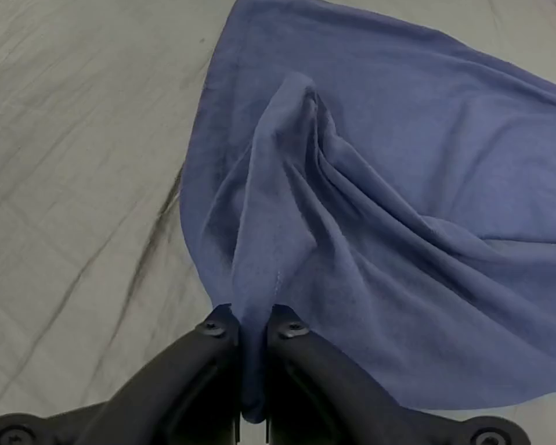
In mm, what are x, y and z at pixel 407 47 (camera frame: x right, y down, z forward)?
(125, -159, 264)

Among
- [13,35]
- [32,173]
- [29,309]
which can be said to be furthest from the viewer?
[13,35]

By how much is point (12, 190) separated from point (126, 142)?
3.08 inches

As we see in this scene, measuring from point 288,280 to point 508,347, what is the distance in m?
0.149

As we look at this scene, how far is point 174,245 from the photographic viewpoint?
0.163 metres

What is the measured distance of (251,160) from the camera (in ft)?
0.587

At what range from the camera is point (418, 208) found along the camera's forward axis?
0.194 m

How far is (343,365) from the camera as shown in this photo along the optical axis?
79 mm

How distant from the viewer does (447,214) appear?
19.8 cm

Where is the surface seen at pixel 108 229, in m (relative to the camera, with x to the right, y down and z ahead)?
(-0.089, 0.006, 0.159)

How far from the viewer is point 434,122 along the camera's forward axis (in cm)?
23.3

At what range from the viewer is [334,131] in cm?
19.9

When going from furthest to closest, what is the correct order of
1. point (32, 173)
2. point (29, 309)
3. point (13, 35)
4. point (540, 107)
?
point (540, 107) > point (13, 35) > point (32, 173) > point (29, 309)

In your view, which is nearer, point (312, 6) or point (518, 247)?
point (518, 247)

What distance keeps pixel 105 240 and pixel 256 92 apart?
136 millimetres

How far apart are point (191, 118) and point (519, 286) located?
25.0cm

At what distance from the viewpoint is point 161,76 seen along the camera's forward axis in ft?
0.668

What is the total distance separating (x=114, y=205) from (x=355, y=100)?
17.9 centimetres

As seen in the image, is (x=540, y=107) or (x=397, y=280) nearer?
(x=397, y=280)

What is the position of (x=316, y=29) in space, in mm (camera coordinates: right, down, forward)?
(36, -167, 252)

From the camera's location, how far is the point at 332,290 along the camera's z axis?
0.165m

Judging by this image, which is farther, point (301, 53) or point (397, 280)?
point (301, 53)

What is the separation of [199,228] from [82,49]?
178mm
